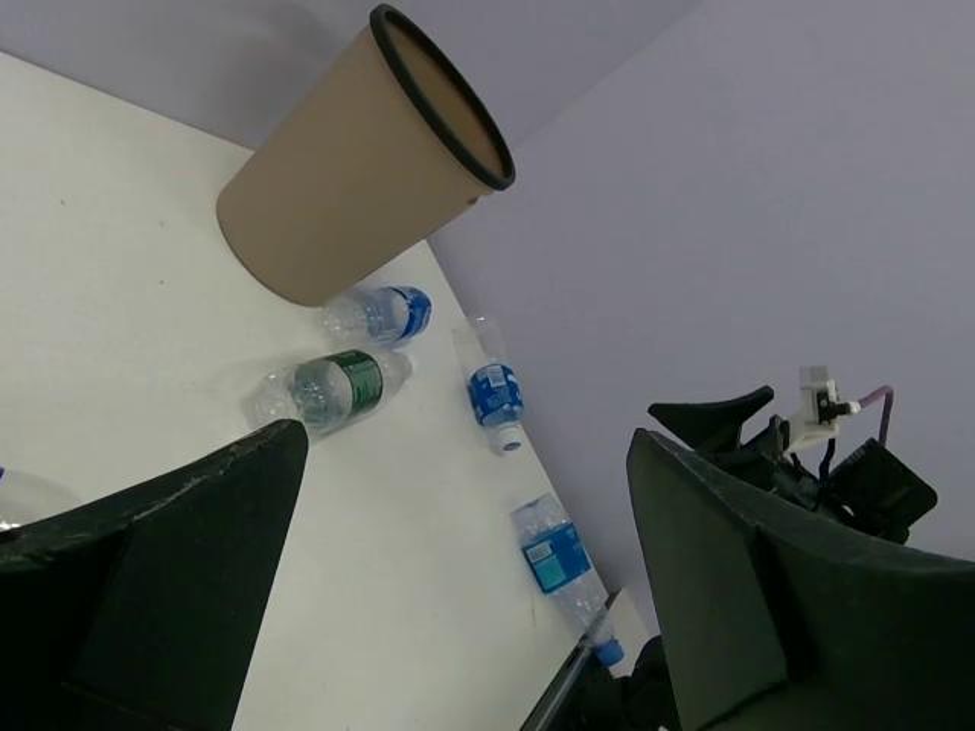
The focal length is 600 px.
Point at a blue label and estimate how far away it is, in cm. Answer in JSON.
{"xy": [492, 387], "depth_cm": 82.1}
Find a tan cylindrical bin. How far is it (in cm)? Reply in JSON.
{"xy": [390, 145], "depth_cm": 50.0}
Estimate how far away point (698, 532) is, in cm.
10.0
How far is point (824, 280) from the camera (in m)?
0.806
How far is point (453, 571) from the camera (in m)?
0.612
